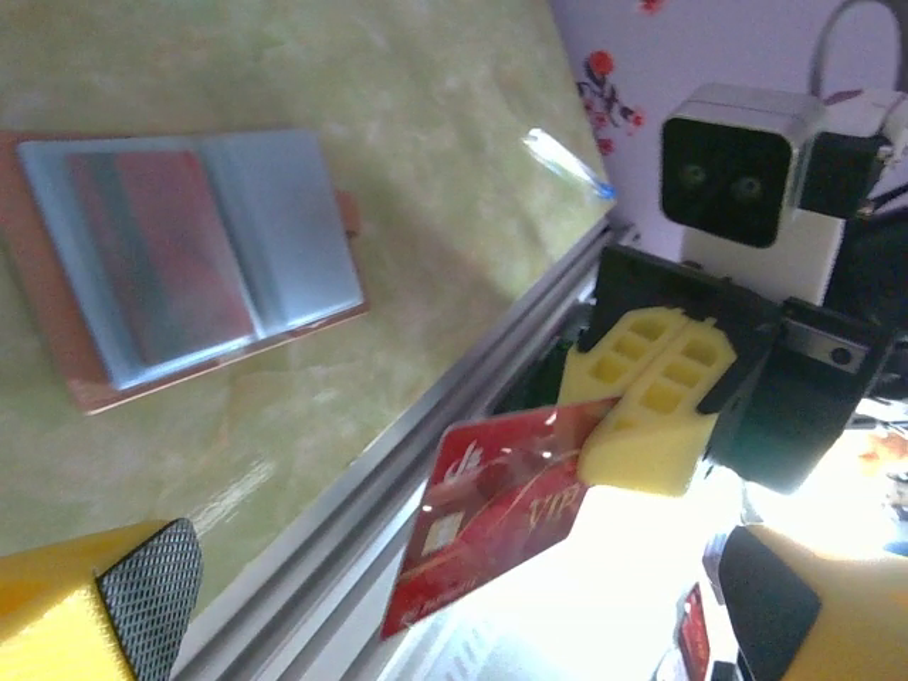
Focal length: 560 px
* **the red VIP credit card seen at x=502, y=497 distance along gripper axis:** 3.2 cm
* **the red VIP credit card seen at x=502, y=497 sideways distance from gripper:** 1.0 cm to the right
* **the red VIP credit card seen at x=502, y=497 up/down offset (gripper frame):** 2.7 cm down
